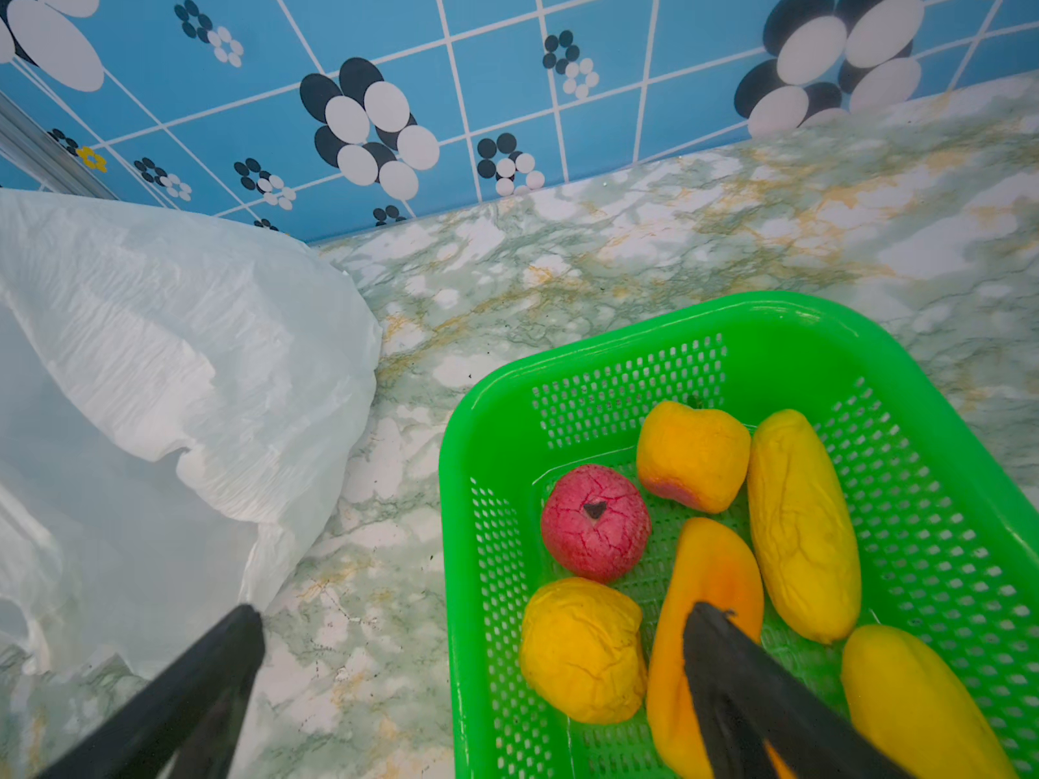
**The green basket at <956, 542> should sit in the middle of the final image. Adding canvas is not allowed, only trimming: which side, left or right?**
left

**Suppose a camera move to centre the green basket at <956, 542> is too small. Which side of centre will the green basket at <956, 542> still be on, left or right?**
right

